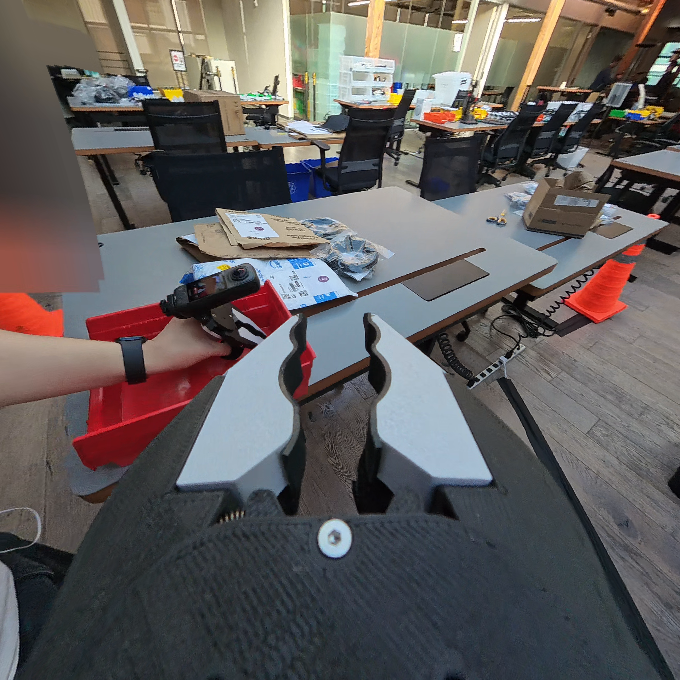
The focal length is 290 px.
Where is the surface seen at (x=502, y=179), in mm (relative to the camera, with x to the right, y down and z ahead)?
(2570, -2536, 4515)

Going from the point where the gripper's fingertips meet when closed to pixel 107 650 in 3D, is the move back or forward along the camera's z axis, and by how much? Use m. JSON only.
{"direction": "back", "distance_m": 0.114}

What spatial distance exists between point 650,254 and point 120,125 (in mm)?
6036

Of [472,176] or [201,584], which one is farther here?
[472,176]

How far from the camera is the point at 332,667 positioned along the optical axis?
1.48 inches

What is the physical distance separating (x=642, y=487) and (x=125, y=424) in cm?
191.1

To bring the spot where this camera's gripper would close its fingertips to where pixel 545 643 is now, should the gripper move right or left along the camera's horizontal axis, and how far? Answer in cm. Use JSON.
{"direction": "right", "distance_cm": 3.0}

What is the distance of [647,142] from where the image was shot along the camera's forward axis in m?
3.38

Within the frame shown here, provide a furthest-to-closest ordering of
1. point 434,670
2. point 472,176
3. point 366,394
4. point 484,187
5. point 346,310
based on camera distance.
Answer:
point 484,187 → point 472,176 → point 366,394 → point 346,310 → point 434,670

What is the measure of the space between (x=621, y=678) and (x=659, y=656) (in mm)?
1586

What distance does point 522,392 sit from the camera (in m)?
1.59

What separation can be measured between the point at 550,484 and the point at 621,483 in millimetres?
1808

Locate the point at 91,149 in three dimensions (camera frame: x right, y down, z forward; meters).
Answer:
(-1.587, -1.212, 1.820)

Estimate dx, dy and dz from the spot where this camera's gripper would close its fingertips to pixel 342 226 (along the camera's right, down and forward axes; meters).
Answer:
(0.010, -0.355, 0.770)

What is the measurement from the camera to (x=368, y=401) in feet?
4.89

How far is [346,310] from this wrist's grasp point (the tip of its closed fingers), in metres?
0.49

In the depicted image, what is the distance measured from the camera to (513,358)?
69.99 inches

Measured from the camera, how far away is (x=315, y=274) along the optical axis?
2.218ft

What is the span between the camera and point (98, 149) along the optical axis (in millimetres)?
1839

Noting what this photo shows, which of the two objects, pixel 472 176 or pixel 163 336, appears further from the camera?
pixel 472 176

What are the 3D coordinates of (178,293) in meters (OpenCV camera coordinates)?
(-0.213, -0.061, 0.377)

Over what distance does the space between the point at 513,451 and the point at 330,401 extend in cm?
144.2

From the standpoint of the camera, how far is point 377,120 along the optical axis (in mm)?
2234

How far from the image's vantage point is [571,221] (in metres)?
1.21

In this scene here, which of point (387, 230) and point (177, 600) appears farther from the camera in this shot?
point (387, 230)

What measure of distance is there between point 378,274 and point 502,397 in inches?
48.35

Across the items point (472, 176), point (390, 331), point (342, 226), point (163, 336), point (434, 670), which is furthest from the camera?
point (472, 176)
